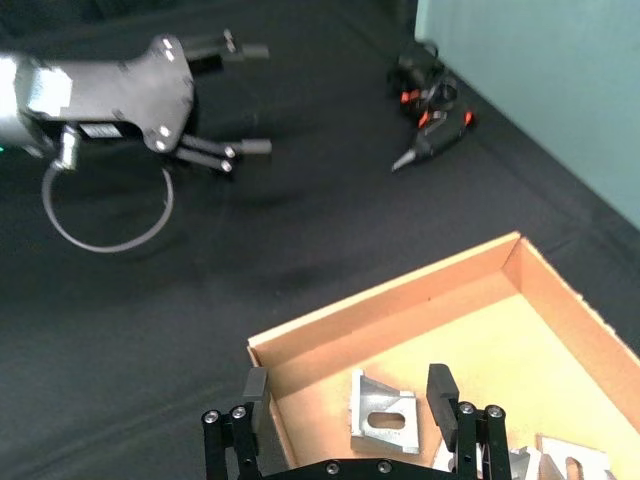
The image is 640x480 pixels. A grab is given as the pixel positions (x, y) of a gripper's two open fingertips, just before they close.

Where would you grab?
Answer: [[368, 474], [374, 365]]

